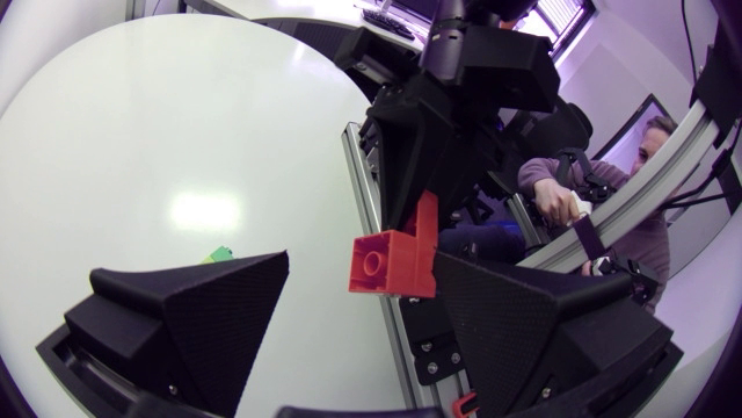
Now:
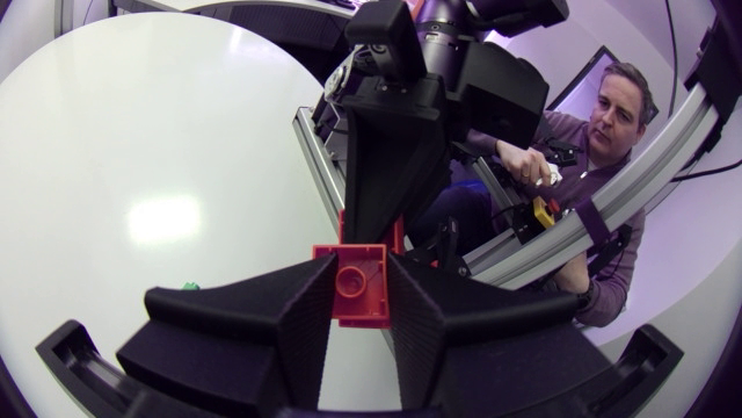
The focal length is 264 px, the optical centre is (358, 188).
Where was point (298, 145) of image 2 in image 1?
[344, 158]
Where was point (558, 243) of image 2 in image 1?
[558, 260]
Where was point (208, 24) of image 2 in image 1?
[272, 36]
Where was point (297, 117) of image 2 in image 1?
[346, 131]
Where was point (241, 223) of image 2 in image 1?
[280, 214]
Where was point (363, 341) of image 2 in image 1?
[369, 341]
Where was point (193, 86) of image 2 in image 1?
[254, 90]
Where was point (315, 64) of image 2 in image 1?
[369, 87]
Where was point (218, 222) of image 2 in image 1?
[260, 208]
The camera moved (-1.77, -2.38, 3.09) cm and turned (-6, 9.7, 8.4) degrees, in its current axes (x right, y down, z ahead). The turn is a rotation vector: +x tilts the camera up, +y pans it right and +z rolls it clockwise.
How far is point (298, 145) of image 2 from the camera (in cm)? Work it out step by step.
Match in image 1: (344, 158)
Lens distortion: small
With the camera's turn undone = (344, 158) rotated by (6, -9.7, -8.4) degrees = (291, 134)
Shift in y = 134 - 145 = -11 px
Pixels from centre = 134 - 188 = -54 px
Depth = (focal length · move down - pixels from centre · move ahead) / shift = (264 · (-2.38) - (-54) · 3.09) / (-11) = (-628.32 - (-166.86)) / (-11) = -461.46 / (-11) = 42.0 cm
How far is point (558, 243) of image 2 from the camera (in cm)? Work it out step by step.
Match in image 1: (558, 260)
Lens distortion: too large to triangulate
Depth ≈ 15.1 cm
